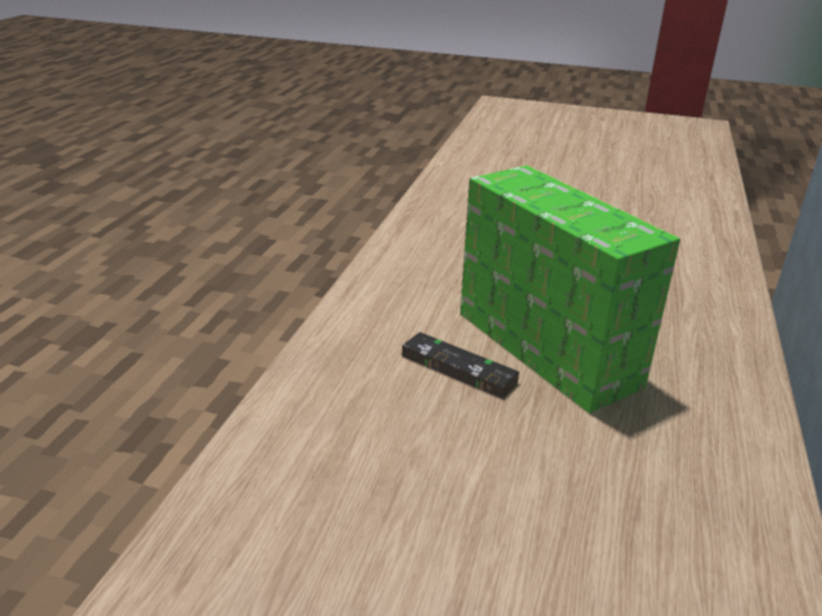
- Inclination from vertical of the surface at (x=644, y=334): 0 deg
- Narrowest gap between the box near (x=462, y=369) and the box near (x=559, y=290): 1.0 inches
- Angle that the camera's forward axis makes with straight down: 59 deg
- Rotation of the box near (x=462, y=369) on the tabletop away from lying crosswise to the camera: 35 deg
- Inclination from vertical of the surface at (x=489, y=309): 0 deg
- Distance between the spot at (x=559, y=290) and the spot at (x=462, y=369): 4.9 inches
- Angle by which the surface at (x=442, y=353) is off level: 0 deg
